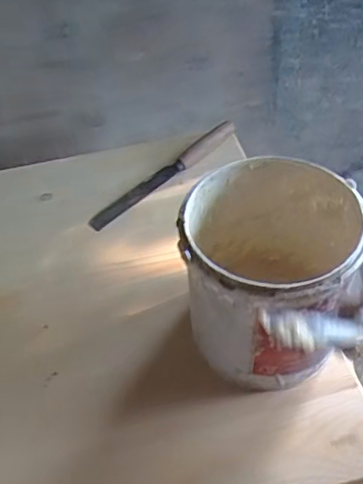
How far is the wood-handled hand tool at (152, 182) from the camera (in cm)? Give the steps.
Edge pixels: (92, 228), (233, 124)
True size across the line of sight ≈ 27.4 cm
Size in the image = √((233 − 92)² + (228 − 124)²) = 175 px
Focal length ≈ 530 px
Depth = focal length × true size / size in the image = 530 × 27.4 / 175 = 83.0 cm
